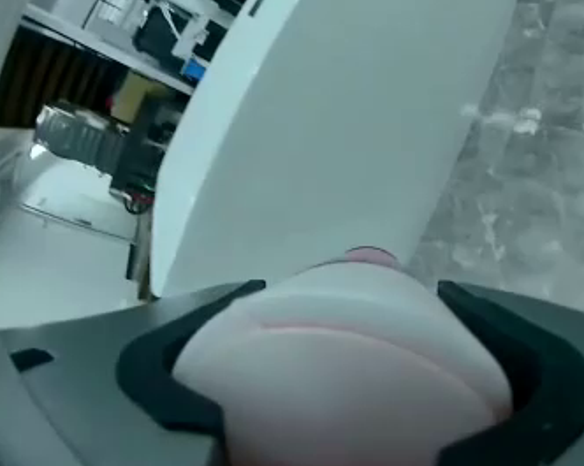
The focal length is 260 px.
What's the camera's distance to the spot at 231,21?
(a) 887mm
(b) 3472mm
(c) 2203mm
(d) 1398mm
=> (c) 2203mm
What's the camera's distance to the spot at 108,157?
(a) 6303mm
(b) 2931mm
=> (b) 2931mm
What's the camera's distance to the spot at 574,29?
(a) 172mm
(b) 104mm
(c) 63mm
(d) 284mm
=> (d) 284mm
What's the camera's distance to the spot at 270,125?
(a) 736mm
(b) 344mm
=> (b) 344mm
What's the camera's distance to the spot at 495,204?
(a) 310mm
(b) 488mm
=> (b) 488mm
